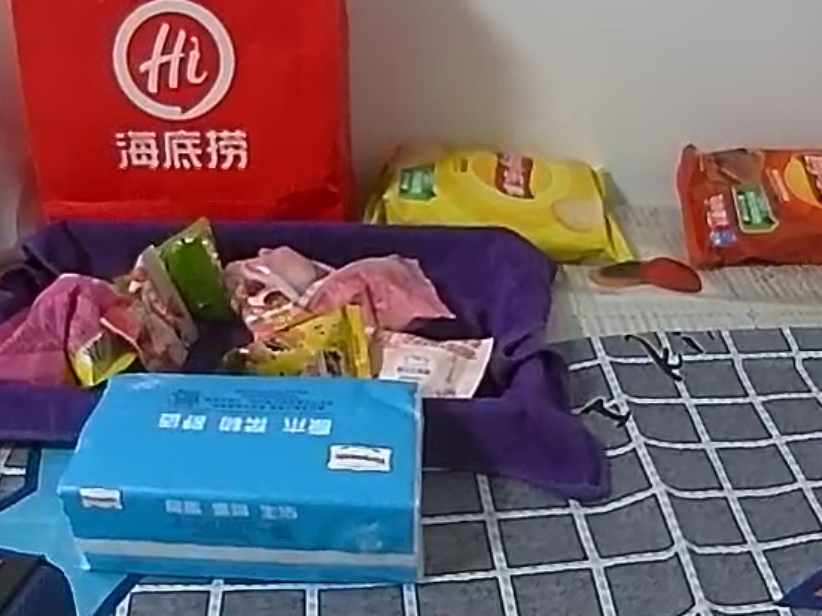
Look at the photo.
In a list sorted by decreasing x-coordinate, would an object exactly at the image centre come before or after the red paper bag at column 179, row 51?
A) after
B) before

B) before

Hit the blue tissue pack at column 246, row 482 sideways toward the farthest side edge of the frame. Which way is that, right or left?
A) right
B) left

A) right

